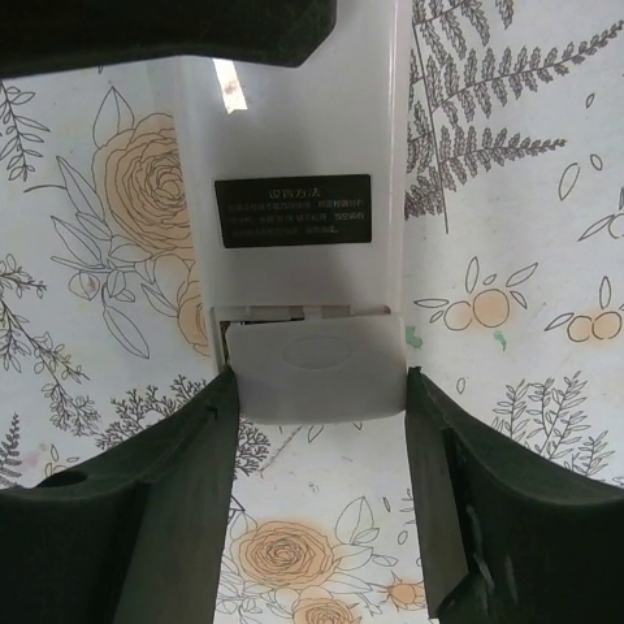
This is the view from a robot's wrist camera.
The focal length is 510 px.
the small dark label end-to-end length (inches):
1.4
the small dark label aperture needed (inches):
0.6
